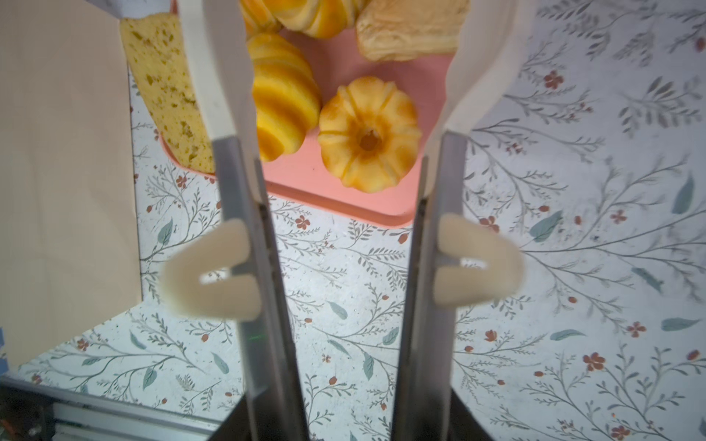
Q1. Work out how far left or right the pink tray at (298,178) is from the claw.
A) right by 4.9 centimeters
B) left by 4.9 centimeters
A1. B) left by 4.9 centimeters

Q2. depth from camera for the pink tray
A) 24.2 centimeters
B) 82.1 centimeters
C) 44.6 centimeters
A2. A) 24.2 centimeters

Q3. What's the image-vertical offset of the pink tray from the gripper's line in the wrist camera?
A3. up by 0.8 centimeters

